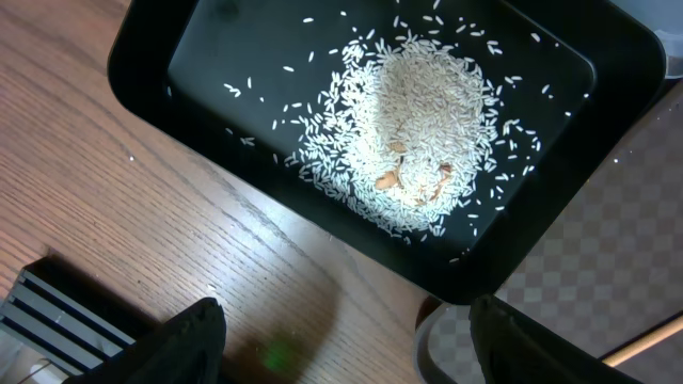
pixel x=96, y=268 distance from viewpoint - 27.4 centimeters
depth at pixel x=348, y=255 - 26.1 centimeters
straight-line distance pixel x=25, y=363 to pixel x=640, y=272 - 49.7 centimeters
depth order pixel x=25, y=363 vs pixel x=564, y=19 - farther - Pixel x=25, y=363
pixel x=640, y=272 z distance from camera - 24.9 centimeters
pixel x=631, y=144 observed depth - 22.9 centimeters
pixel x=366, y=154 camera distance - 23.8 centimeters
